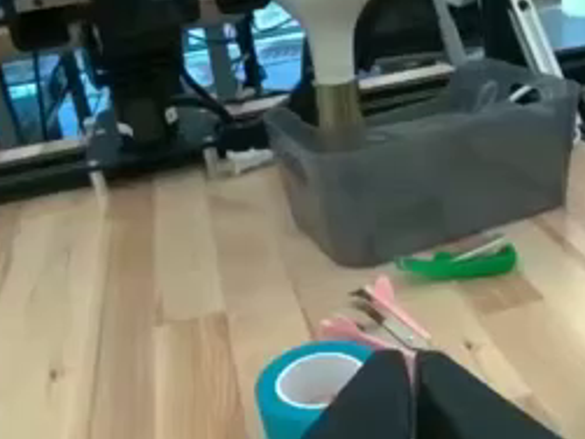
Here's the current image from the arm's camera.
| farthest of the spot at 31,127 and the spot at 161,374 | the spot at 31,127 |
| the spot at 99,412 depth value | 396 mm |
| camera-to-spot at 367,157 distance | 468 mm |
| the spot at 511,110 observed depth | 485 mm |
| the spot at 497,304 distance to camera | 420 mm |
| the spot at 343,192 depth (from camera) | 473 mm |
